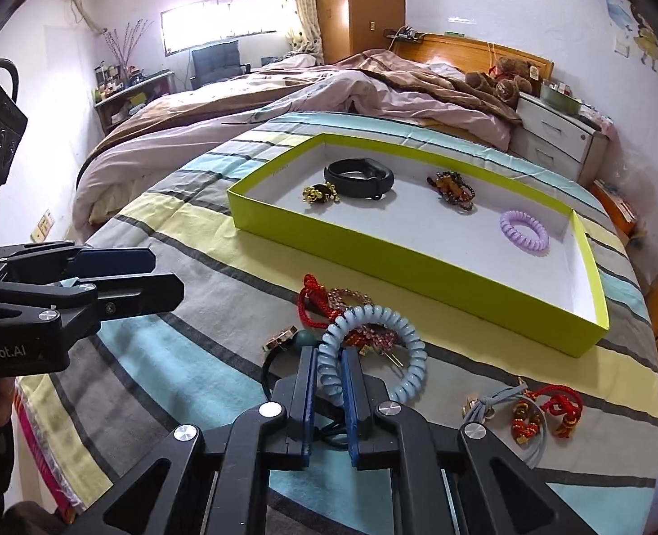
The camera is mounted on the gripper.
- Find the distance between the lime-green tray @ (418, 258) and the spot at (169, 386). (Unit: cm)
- 15.3 cm.
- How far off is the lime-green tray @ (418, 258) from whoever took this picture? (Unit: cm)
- 14.3 cm.
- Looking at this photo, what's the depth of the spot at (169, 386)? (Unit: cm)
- 12.2 cm.
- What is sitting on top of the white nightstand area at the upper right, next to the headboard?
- A brown teddy bear
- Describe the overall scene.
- A bedroom is seen from behind black gripper jaws, with a striped cloth spread out in the foreground. Various hair ties and bracelet-like accessories lie on the cloth and in a shallow box. Behind them are rumpled bedding, a wooden headboard and a white bedside cabinet.
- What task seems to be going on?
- Sorting hair ties and accessories into a box
